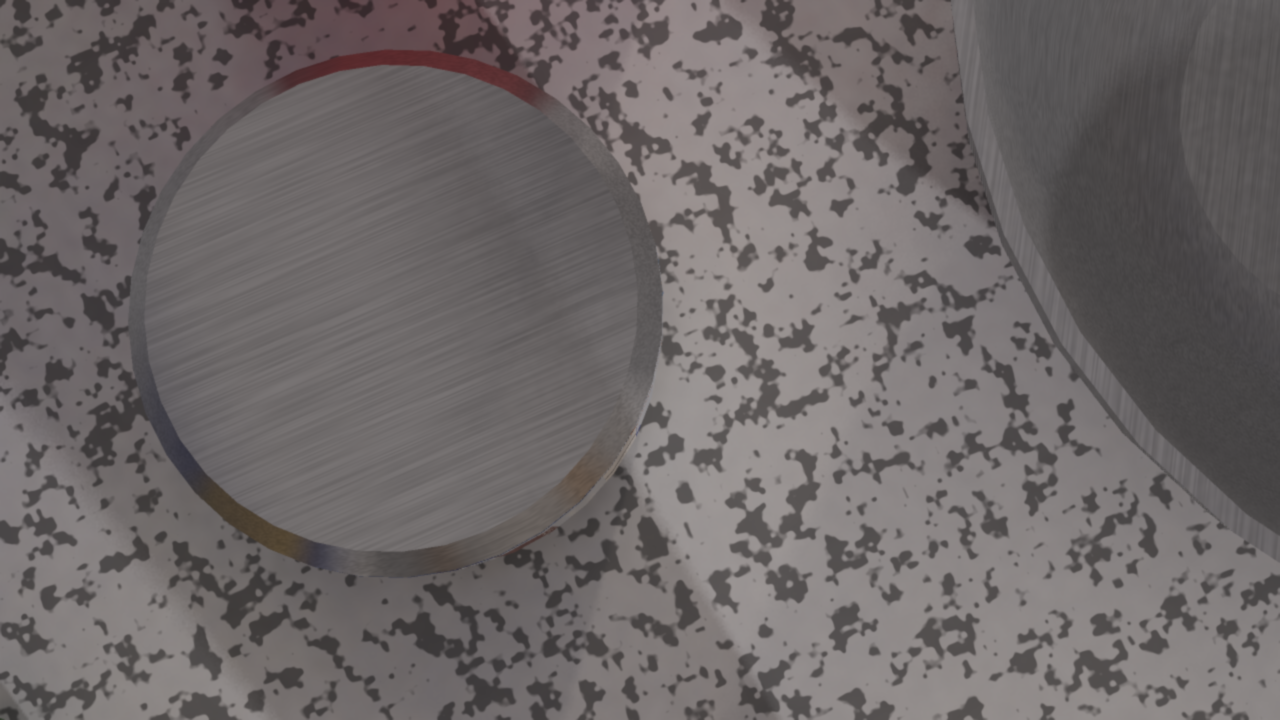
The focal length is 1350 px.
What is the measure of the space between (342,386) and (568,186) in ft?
0.154

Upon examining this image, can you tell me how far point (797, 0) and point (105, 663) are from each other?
0.570 feet

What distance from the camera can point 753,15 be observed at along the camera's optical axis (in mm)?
253

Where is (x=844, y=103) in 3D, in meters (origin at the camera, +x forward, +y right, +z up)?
(0.251, 0.038, 0.048)

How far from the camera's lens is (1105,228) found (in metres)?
0.234

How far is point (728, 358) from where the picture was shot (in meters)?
0.245

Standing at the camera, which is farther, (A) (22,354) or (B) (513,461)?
(A) (22,354)

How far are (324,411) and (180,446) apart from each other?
2.3 centimetres

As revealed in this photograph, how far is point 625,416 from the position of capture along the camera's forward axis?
211 mm

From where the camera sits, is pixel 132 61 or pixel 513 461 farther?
pixel 132 61

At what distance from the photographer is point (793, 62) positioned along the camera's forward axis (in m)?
0.252

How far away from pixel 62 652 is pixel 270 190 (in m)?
0.093

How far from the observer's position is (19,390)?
0.244m

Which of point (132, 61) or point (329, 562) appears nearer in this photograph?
point (329, 562)

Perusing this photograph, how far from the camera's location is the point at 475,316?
0.211 metres

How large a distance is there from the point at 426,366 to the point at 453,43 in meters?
0.074

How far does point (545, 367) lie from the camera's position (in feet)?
0.688

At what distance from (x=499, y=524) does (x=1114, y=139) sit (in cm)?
13.0

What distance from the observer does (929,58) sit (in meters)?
0.252

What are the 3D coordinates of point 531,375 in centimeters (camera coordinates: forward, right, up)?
(21.0, -1.7, -0.2)

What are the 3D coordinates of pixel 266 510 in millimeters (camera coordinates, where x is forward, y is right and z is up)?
(207, -57, -23)
